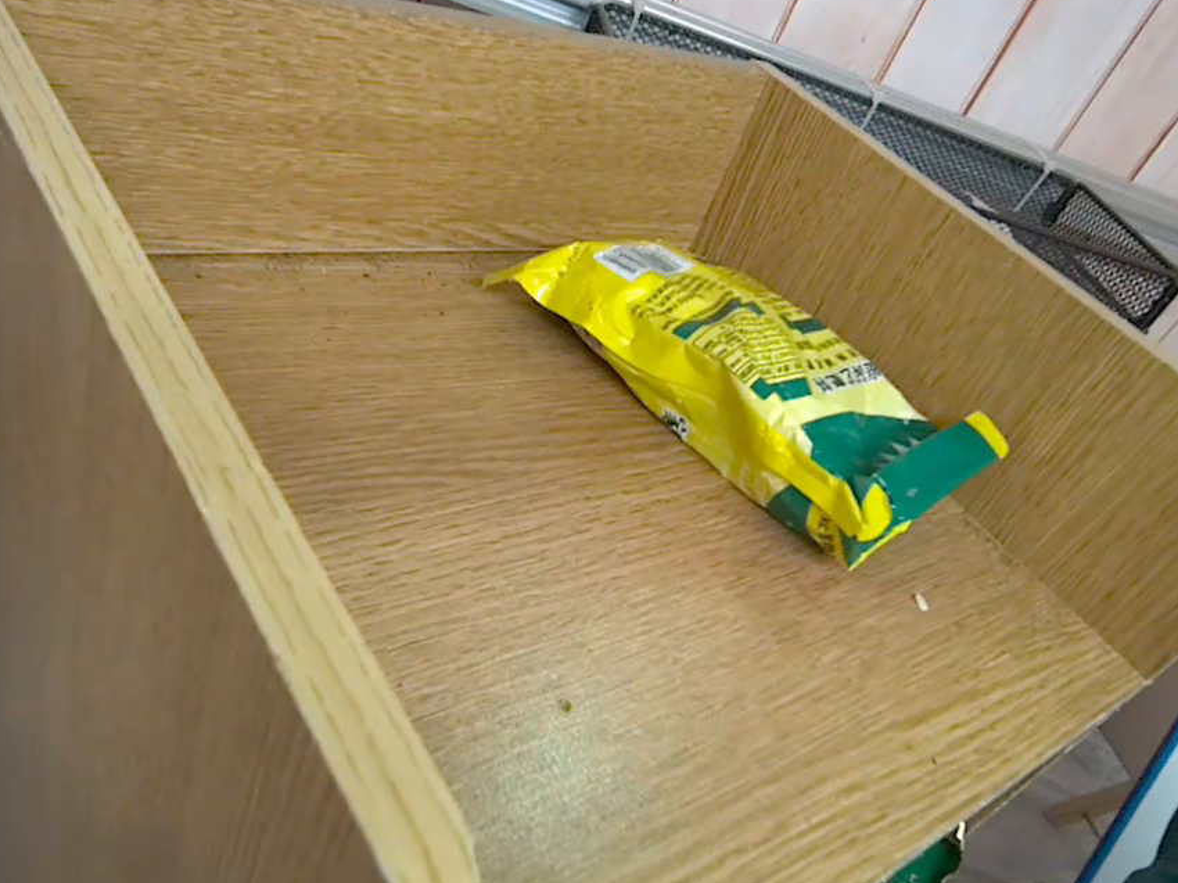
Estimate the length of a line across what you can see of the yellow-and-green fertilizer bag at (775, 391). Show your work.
True size ≈ 13.8 cm
Endpoints: (567, 245), (934, 504)
Size in pixels = sqrt((934 - 567)^2 + (504 - 245)^2) = 449 px
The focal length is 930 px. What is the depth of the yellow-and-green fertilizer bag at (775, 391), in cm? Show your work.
Distance from the camera = focal length * true size / size in pixels = 930 * 13.8 / 449 = 28.6 cm
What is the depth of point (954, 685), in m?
0.264
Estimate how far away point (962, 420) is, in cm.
30.7
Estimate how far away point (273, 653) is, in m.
0.107
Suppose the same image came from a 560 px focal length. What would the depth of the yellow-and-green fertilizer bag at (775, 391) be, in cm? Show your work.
Distance from the camera = focal length * true size / size in pixels = 560 * 13.8 / 449 = 17.2 cm
